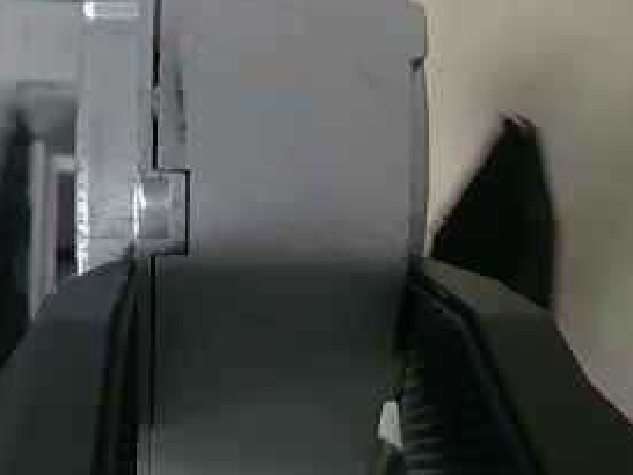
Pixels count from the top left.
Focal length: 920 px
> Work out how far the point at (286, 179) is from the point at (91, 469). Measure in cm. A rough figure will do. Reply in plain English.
Best guess: 4cm.
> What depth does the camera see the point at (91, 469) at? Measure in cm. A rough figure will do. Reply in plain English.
Around 6cm.
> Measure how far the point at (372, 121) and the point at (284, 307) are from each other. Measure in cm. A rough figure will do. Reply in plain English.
Around 2cm.
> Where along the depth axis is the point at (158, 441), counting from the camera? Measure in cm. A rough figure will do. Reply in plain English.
The depth is 10cm.
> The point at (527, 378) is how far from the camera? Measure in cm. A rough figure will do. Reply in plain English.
Somewhere near 7cm.
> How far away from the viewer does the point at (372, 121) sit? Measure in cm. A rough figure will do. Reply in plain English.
Maybe 9cm.
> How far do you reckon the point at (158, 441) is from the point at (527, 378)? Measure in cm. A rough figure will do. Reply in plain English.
About 4cm apart.
